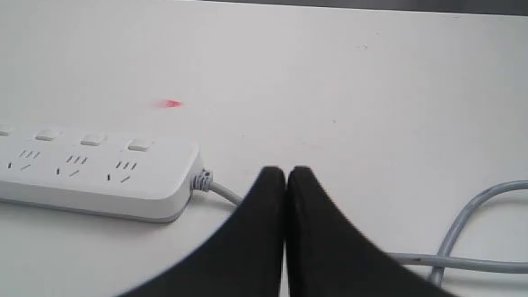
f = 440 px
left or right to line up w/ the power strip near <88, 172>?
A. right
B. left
B.
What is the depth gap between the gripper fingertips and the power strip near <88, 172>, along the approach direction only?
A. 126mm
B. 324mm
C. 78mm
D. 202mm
D.
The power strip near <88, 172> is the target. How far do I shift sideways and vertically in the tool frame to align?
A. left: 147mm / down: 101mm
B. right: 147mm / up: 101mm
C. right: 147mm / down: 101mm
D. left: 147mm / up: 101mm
A.
